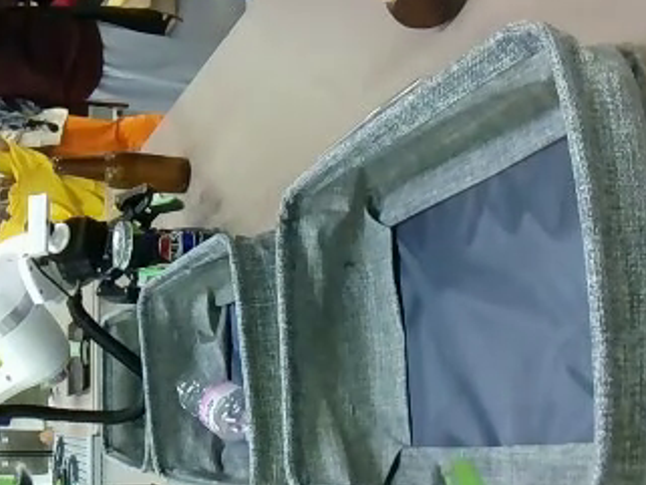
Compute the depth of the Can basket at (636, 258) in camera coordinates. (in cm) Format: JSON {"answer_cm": 28.1}
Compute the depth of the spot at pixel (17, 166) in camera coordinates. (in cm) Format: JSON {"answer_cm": 264.2}
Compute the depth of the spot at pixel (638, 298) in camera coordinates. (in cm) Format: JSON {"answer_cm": 27.8}
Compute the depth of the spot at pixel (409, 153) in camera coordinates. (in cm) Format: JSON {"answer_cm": 45.8}
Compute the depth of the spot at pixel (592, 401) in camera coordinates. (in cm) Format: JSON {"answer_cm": 35.3}
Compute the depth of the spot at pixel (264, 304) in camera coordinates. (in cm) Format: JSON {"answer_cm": 57.0}
